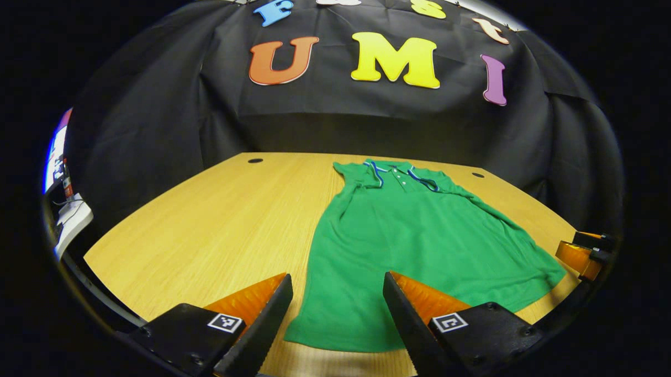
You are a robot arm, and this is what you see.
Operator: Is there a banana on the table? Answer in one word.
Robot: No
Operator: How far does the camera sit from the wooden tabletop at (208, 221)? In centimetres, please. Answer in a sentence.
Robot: The depth is 23.2 cm.
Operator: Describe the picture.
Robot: A green garment lies spread out on a wooden table in front of a black cloth with colorful letters, with an open gripper in the foreground.
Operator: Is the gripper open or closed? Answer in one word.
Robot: Open
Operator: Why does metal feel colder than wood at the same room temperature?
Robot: Metal conducts heat away from your skin faster than wood does.
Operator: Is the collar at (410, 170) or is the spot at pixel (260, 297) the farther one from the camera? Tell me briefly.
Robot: Looks like the collar at (410, 170).
